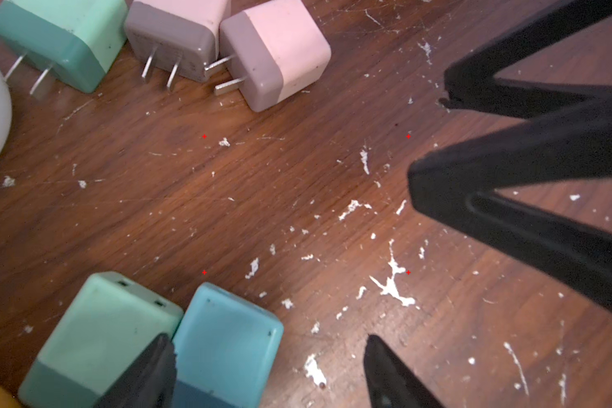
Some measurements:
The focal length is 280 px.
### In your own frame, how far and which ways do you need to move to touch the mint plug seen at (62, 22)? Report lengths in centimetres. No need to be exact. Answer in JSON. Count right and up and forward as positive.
{"right_cm": -9, "up_cm": 9, "forward_cm": 8}

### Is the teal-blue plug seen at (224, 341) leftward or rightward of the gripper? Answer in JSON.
{"value": "left"}

